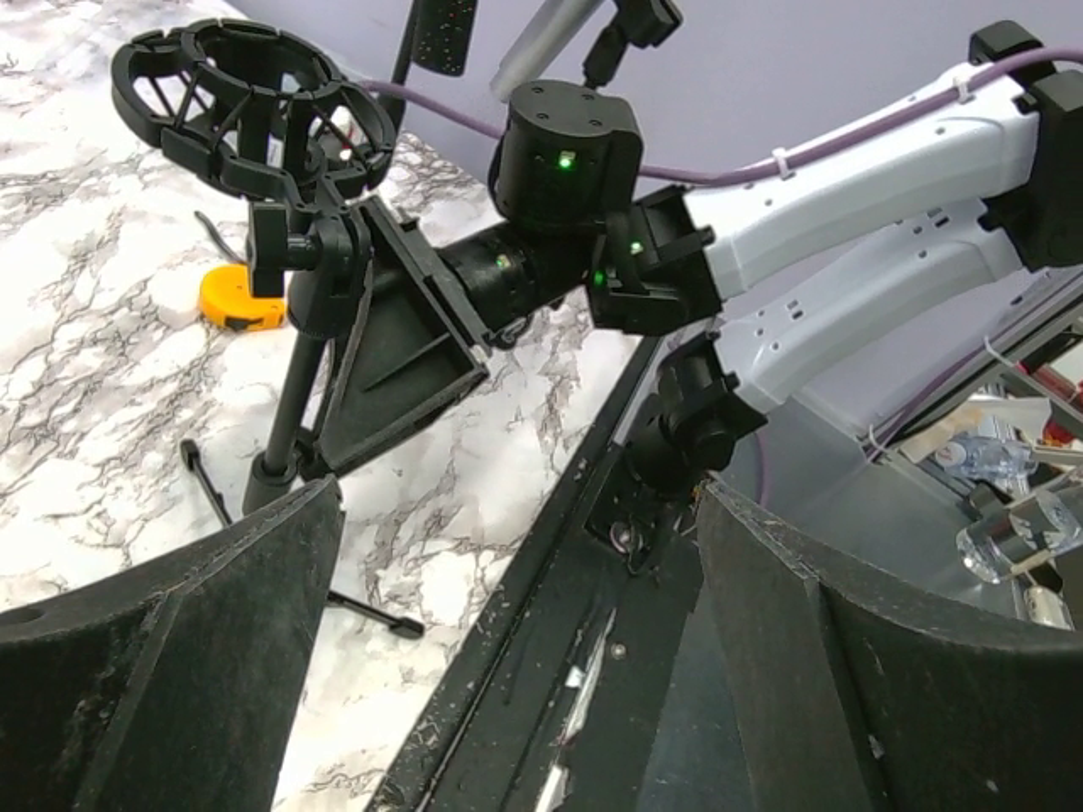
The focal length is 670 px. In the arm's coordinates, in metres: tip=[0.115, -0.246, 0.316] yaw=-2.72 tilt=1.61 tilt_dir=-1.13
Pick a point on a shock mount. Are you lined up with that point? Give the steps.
Shock mount: pixel (256, 102)
Spot straight below the gripper: (292, 791)
Error right in the image: about -0.095 m
Error up in the image: about 0.137 m
Image right, in the arm's axes = (cos(yaw), sin(yaw)) = (cos(-2.72), sin(-2.72)) = (-0.912, -0.409)
Image up, in the arm's axes = (-sin(yaw), cos(yaw)) = (0.409, -0.912)
Move = error right * image right + error up * image up = -0.095 * (-0.912, -0.409) + 0.137 * (0.409, -0.912) = (0.143, -0.086) m
Goal = tip + move = (0.115, -0.246) + (0.143, -0.086) = (0.258, -0.332) m
Length of the move = sqrt(0.143^2 + (-0.086)^2) = 0.167 m
Lined up (within 0.02 m)? 0.167 >= 0.02, so no
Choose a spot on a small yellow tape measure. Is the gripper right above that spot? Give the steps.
Small yellow tape measure: pixel (234, 296)
Spot straight below the gripper: (292, 791)
Error right in the image: about -0.129 m
Error up in the image: about 0.322 m
Image right, in the arm's axes = (cos(yaw), sin(yaw)) = (cos(-2.72), sin(-2.72)) = (-0.912, -0.409)
Image up, in the arm's axes = (-sin(yaw), cos(yaw)) = (0.409, -0.912)
Move = error right * image right + error up * image up = -0.129 * (-0.912, -0.409) + 0.322 * (0.409, -0.912) = (0.249, -0.241) m
Goal = tip + move = (0.115, -0.246) + (0.249, -0.241) = (0.364, -0.487) m
Length of the move = sqrt(0.249^2 + (-0.241)^2) = 0.347 m
Lined up (within 0.02 m)? 0.347 >= 0.02, so no
